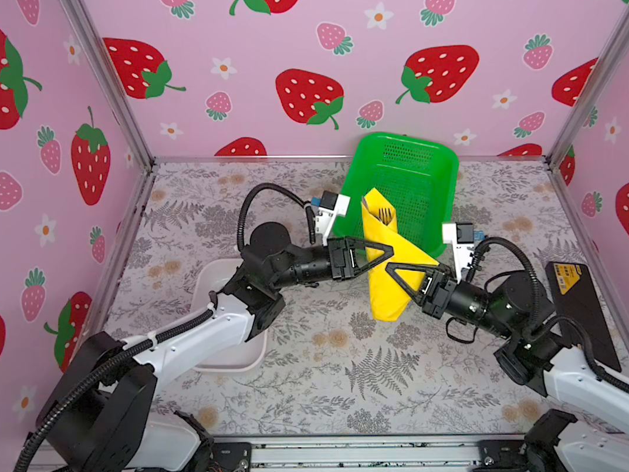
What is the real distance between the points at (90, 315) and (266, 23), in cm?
78.1
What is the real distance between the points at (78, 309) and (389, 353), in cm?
68.6
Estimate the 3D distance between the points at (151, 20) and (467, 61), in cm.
74.6
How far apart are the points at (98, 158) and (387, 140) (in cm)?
73.6
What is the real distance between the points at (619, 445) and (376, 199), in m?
0.475
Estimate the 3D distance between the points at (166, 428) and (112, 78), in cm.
83.2
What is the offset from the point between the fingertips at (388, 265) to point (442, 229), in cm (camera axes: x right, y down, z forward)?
7.8, -5.9, -2.9
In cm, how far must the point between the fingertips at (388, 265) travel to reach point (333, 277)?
10.3
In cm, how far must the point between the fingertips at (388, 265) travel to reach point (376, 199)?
11.0
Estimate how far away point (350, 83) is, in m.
1.095
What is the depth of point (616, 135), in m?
1.027
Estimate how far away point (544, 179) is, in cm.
120.9
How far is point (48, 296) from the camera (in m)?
0.835
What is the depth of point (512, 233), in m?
1.081
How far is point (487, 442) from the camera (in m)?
0.770
